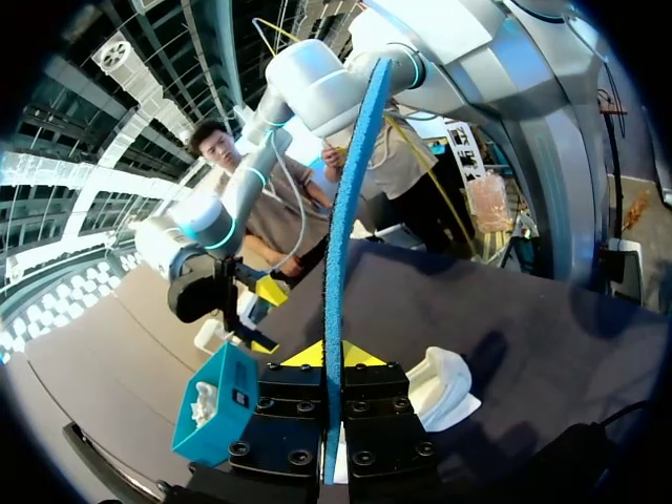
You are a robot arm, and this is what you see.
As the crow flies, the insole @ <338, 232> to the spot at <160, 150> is 6.862 m.
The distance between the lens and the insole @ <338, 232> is 0.075 m.
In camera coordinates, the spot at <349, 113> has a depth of 0.310 m.
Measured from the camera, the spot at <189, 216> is 0.385 m away.
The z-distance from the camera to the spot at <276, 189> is 1.041 m.
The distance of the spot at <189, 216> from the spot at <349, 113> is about 0.366 m.
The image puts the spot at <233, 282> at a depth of 0.295 m.
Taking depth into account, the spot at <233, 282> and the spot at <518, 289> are 0.467 m apart.
